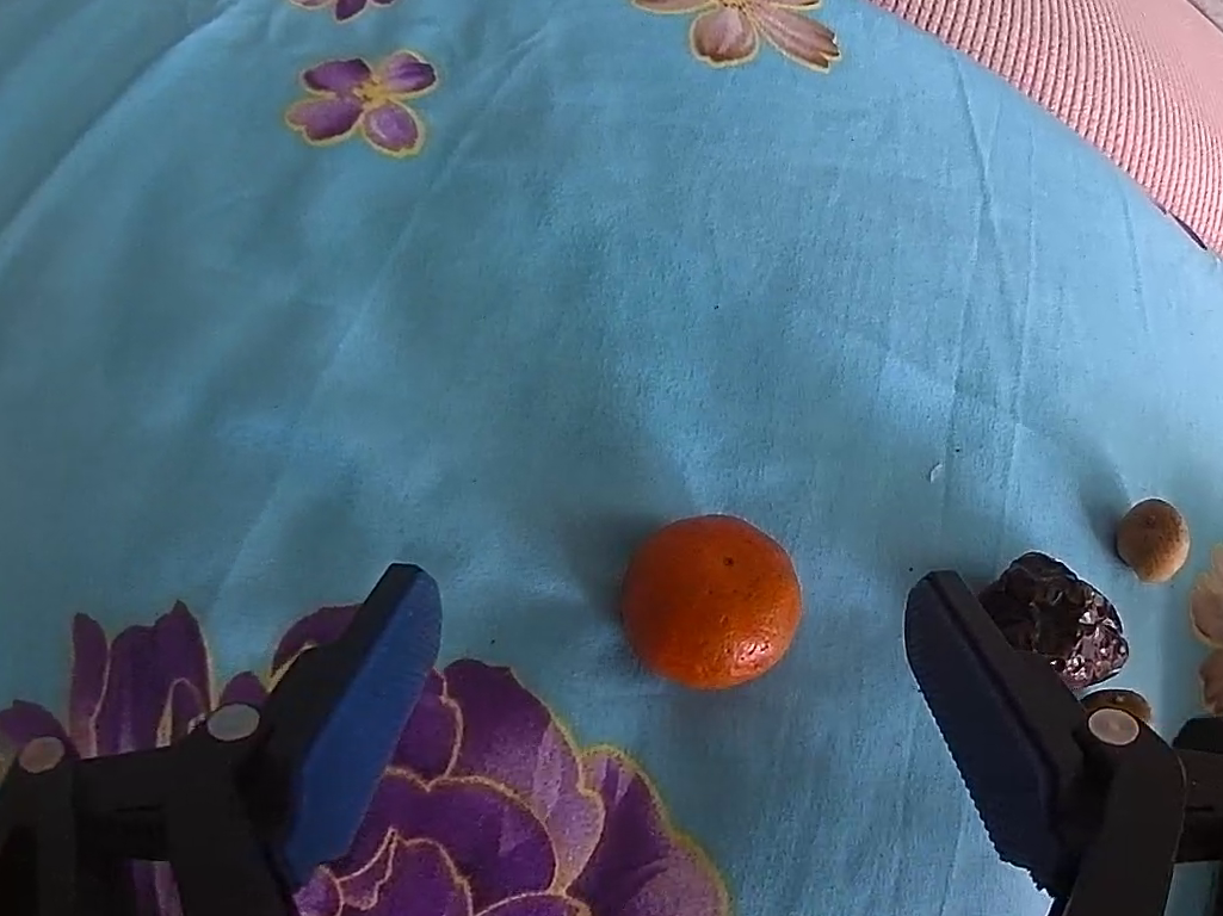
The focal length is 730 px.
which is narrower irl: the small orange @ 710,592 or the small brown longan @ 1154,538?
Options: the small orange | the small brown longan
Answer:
the small brown longan
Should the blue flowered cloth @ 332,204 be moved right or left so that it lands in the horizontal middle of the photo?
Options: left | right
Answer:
right
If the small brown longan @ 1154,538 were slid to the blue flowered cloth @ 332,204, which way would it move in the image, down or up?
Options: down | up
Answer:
up
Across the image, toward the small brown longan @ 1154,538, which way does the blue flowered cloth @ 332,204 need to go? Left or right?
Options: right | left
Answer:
right
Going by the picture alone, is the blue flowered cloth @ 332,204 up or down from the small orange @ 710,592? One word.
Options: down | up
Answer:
up
